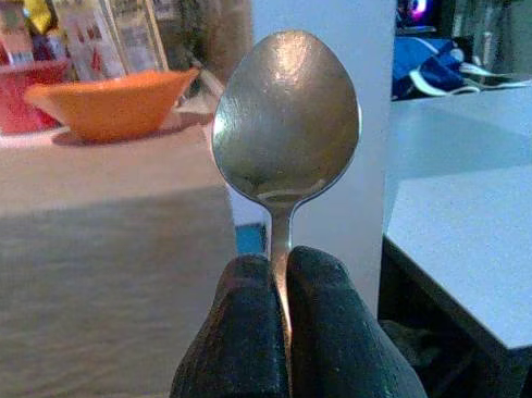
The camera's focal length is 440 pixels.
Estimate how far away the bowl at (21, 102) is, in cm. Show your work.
Actual size ≈ 7.9 cm
Edge pixels: (17, 66), (25, 131)
Size in the image = √((25 − 17)² + (131 − 66)²) = 65 px
Depth = focal length × actual size ÷ size in the image = 440 × 7.9 ÷ 65 = 53.5 cm
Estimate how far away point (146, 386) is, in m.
0.366
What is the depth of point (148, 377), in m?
0.361
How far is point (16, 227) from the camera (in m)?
0.290
